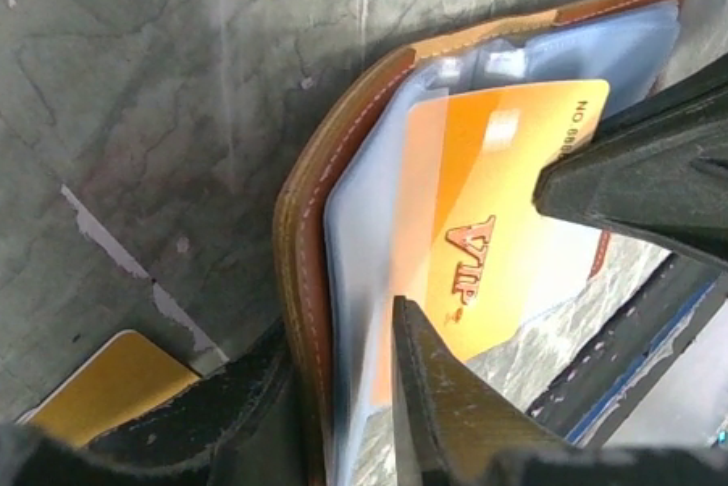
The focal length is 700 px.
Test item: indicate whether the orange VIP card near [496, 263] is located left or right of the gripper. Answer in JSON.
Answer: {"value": "right"}
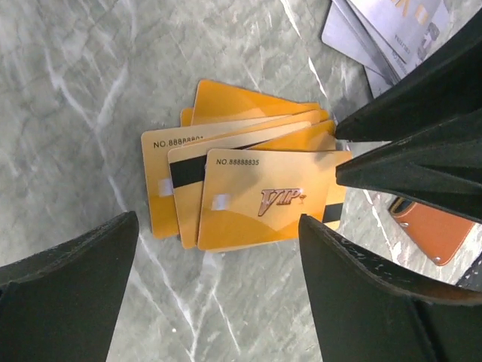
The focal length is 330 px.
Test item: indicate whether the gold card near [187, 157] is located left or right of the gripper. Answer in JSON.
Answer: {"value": "left"}
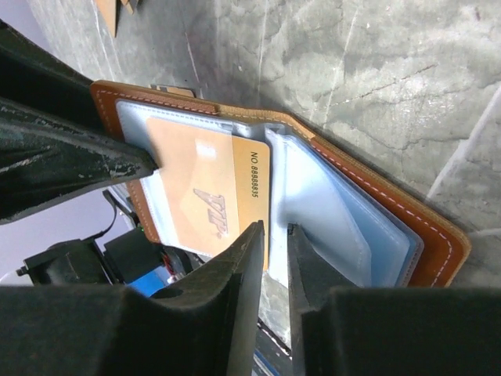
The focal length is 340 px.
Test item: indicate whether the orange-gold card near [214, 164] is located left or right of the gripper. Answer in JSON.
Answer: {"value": "left"}
